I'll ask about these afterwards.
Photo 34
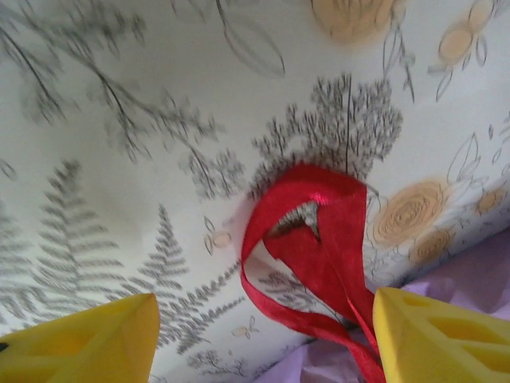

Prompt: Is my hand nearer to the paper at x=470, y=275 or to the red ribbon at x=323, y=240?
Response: red ribbon

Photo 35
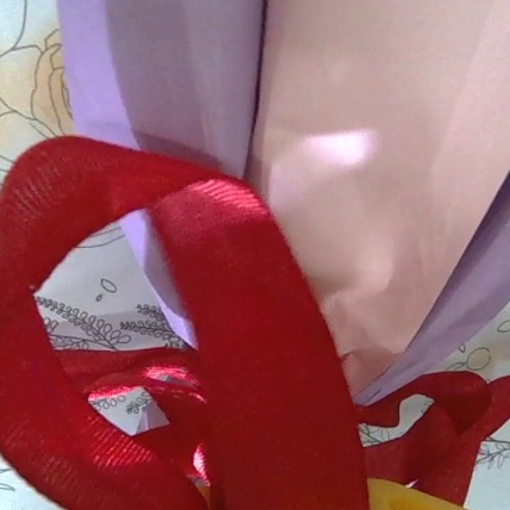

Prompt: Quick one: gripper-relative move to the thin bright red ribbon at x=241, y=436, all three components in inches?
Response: left 0.2; up 1.0; back 0.5

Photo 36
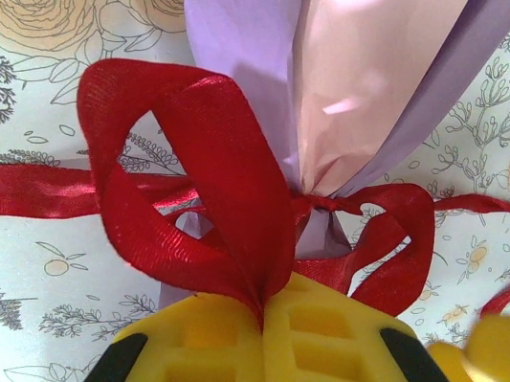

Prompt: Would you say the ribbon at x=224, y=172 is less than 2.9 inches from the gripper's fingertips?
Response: yes

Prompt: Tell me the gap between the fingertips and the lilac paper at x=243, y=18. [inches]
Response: 2.6

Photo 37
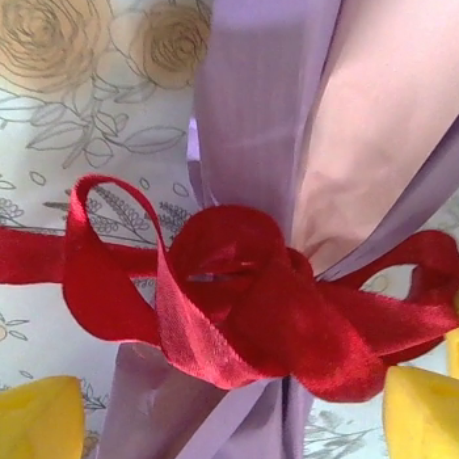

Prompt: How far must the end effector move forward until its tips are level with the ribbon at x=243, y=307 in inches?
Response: 1.2

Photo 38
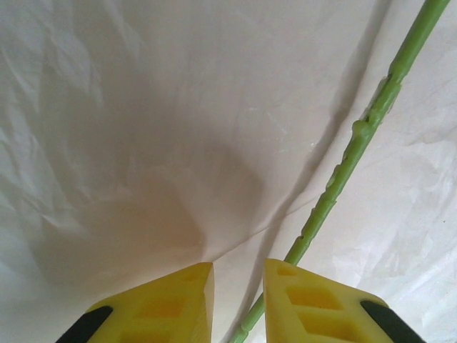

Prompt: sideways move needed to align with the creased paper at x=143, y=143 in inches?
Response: left 0.9

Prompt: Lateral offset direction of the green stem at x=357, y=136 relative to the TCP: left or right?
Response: right

